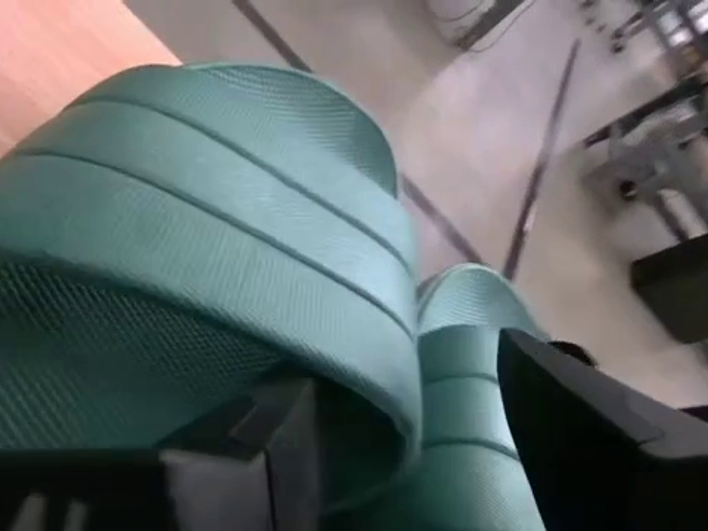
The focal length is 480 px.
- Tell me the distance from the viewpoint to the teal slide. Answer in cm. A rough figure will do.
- About 8 cm
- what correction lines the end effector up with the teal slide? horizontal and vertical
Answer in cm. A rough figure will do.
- 5 cm left, 3 cm up
